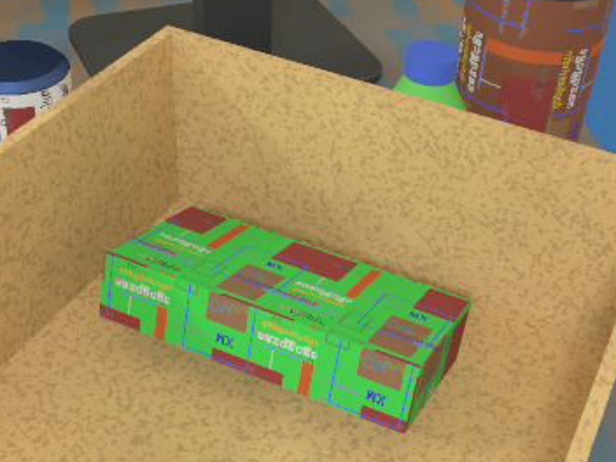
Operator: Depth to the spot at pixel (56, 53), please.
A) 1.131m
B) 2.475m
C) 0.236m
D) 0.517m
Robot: D
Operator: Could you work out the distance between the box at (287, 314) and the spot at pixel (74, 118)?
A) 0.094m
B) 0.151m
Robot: B
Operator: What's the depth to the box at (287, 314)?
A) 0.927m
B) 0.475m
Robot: B
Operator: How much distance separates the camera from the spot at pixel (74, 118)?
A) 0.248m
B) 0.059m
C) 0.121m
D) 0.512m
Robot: D
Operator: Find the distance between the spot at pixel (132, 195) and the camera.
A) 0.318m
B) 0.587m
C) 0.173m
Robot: B
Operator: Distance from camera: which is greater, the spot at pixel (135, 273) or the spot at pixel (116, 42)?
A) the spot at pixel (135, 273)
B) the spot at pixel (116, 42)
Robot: B
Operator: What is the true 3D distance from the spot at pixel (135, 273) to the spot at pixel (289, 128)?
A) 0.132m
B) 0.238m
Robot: A
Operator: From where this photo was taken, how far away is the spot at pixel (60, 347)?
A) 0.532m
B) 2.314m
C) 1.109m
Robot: A
